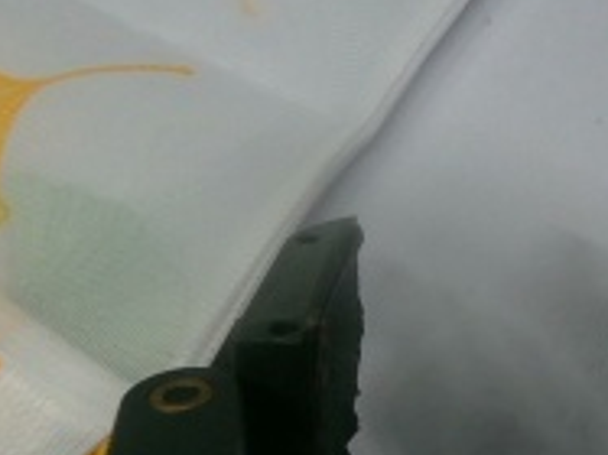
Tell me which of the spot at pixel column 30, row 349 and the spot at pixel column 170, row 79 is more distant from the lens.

the spot at pixel column 170, row 79

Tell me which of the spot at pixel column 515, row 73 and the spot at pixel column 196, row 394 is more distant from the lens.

the spot at pixel column 515, row 73

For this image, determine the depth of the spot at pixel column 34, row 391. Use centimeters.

12.5 centimeters

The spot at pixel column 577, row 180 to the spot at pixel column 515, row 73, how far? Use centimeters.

2.9 centimeters

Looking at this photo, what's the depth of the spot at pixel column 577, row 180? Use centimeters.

13.3 centimeters

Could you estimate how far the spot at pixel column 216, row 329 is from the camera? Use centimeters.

11.4 centimeters

